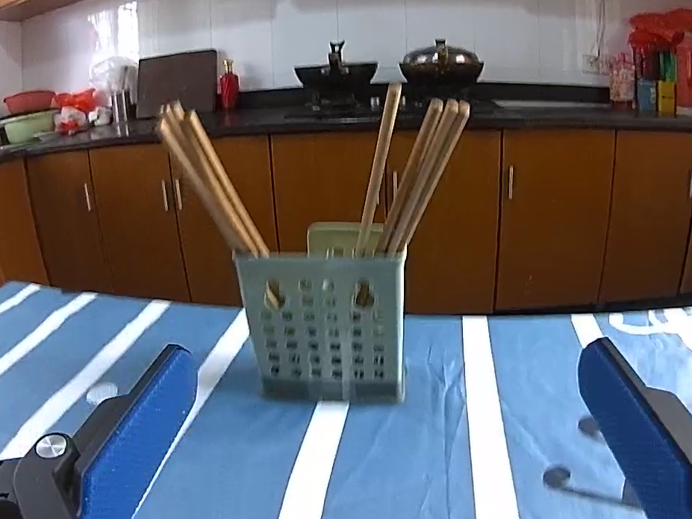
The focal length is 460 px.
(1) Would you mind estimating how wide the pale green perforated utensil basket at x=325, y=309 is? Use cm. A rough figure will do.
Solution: 13 centimetres, roughly.
